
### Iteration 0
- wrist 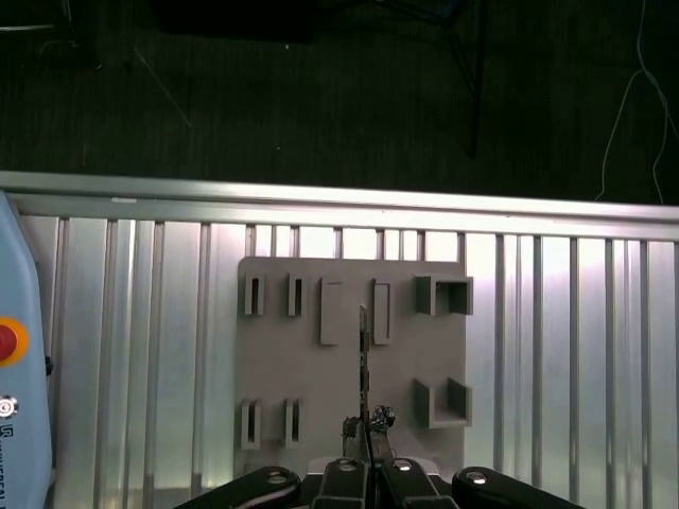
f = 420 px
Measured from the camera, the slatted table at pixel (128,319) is 0.357 meters away.

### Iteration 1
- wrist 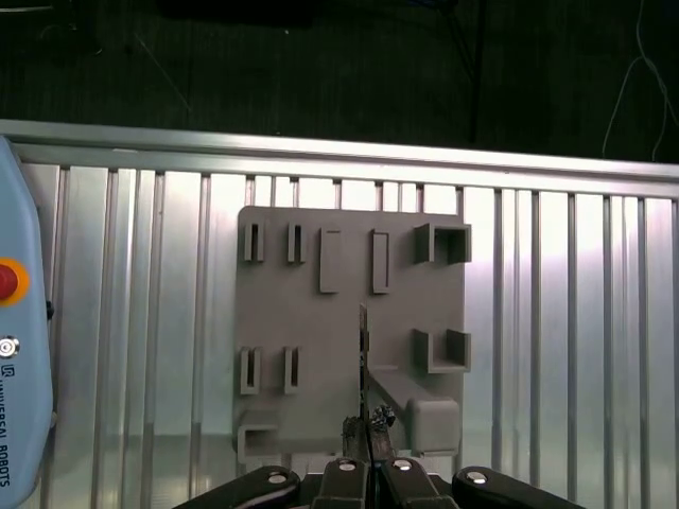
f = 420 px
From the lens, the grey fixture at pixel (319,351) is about 0.372 meters away.

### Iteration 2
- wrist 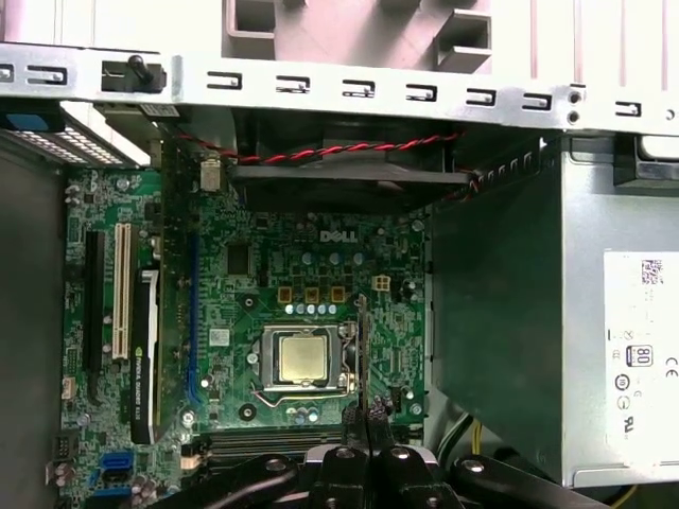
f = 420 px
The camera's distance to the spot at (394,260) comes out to 0.303 meters.
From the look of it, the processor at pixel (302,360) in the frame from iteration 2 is 0.286 meters from the camera.
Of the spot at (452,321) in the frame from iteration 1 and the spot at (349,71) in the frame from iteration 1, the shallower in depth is the spot at (452,321) in the frame from iteration 1.
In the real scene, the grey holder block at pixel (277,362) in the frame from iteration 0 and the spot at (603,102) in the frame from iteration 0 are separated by 1.426 meters, point to point.
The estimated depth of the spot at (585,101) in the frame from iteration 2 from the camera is 0.154 meters.
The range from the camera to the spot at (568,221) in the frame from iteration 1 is 0.416 meters.
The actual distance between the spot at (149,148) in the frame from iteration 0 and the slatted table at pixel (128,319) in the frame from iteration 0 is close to 0.898 meters.
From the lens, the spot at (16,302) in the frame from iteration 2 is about 0.228 meters away.
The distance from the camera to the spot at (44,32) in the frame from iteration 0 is 1.098 meters.
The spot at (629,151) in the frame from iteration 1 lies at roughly 1.315 meters from the camera.
